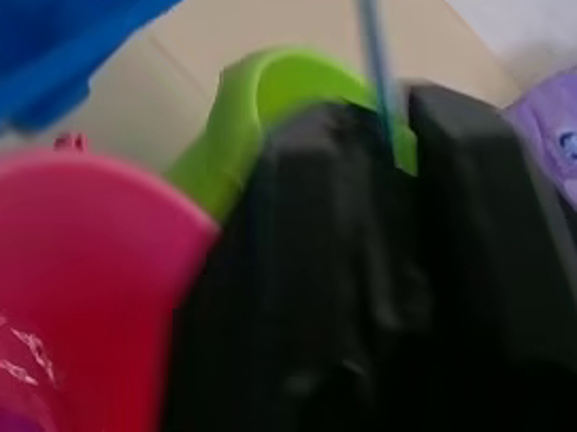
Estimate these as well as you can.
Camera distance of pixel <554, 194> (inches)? About 2.8 inches.
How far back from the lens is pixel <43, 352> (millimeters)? The depth is 275 millimeters.
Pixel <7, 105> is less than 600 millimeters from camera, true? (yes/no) yes
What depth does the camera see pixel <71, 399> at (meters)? I'd estimate 0.275 meters.
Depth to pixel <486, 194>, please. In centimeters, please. Roughly 6.8 centimeters.
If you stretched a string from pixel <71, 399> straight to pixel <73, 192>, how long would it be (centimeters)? It's about 8.0 centimeters.
